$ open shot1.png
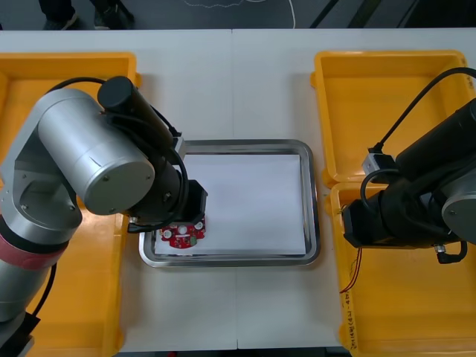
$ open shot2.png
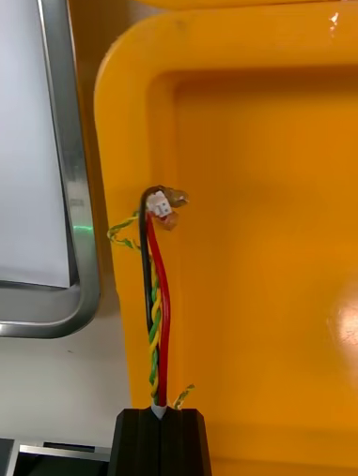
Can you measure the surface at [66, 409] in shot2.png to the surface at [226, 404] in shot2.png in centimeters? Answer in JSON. {"estimate_cm": 12.2}
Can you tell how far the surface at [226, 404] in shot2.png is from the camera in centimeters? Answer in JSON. {"estimate_cm": 25.6}
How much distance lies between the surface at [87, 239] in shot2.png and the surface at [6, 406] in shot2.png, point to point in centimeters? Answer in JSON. {"estimate_cm": 18.9}
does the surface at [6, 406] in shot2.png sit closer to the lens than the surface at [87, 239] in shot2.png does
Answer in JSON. {"estimate": false}
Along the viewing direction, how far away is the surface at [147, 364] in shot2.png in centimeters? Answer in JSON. {"estimate_cm": 15.8}
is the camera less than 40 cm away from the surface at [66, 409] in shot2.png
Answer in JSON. {"estimate": true}
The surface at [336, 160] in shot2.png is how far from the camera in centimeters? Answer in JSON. {"estimate_cm": 18.0}
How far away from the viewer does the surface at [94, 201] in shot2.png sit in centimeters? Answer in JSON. {"estimate_cm": 17.3}
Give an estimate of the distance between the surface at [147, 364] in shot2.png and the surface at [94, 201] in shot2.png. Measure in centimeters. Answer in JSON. {"estimate_cm": 7.8}
